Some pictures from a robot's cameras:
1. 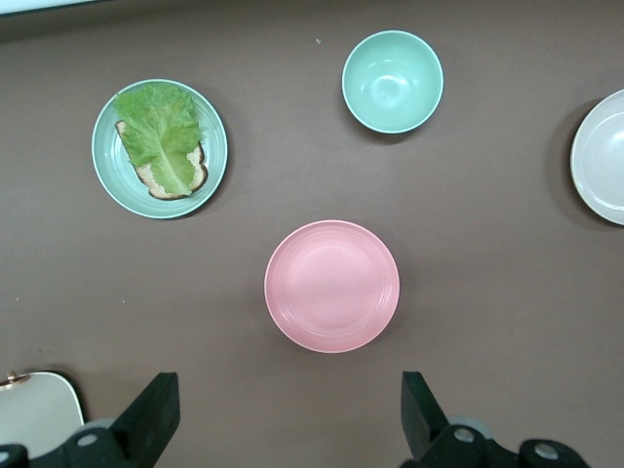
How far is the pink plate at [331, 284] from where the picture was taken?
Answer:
578 millimeters.
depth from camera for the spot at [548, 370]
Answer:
581 millimeters.
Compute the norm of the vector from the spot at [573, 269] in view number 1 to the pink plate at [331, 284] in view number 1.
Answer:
368 millimeters.
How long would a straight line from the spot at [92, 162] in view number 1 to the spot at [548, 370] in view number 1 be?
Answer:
776 millimeters.
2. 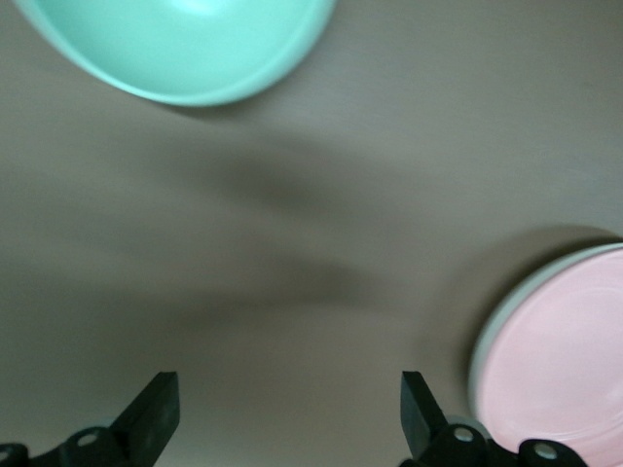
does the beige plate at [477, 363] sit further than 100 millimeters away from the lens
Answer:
Yes.
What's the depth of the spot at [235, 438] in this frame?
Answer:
307 millimeters.
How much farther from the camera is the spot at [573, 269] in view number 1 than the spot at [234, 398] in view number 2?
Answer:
275 millimeters.
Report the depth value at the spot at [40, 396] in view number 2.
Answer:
276 millimeters.
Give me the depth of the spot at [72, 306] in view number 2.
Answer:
258 millimeters.
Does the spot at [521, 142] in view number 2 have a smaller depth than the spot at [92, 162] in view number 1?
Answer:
Yes.
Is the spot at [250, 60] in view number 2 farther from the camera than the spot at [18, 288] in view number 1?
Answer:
No.
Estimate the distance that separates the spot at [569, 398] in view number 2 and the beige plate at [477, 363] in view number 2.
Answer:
92 millimeters.
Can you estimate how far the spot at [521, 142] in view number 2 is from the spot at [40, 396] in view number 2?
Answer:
388 millimeters.
